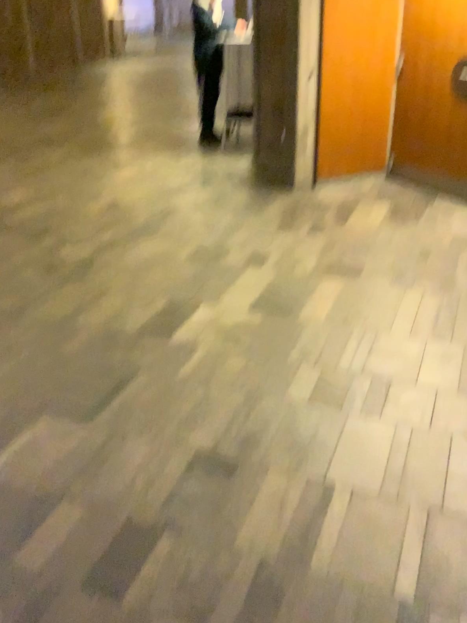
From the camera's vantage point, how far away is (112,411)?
114 inches

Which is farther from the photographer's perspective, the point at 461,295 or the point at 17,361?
the point at 461,295

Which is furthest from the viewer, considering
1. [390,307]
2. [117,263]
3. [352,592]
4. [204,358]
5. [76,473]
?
[117,263]

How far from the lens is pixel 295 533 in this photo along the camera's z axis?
218cm

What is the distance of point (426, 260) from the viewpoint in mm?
4592

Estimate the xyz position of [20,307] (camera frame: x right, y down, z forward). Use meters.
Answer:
(-1.33, -0.02, 3.95)

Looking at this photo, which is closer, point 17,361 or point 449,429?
point 449,429

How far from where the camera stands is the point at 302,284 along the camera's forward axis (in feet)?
13.7

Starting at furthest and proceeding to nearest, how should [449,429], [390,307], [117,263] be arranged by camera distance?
[117,263] > [390,307] > [449,429]

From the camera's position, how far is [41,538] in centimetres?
218

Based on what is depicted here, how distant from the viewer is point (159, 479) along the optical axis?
246 cm

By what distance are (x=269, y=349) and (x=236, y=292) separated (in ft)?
2.51

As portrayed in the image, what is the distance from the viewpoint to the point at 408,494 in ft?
7.71

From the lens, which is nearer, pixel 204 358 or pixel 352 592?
pixel 352 592

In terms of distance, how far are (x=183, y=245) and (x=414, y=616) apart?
3490 mm

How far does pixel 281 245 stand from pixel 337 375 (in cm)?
191

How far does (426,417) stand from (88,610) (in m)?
1.61

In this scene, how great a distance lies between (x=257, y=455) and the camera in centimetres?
258

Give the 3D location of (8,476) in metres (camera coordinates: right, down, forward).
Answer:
(-0.88, 0.65, 2.49)

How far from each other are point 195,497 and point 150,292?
77.7 inches

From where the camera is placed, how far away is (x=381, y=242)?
16.2 ft

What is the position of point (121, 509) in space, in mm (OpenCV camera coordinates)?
(-409, 720, 2313)

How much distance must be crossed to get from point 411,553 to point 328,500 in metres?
0.35
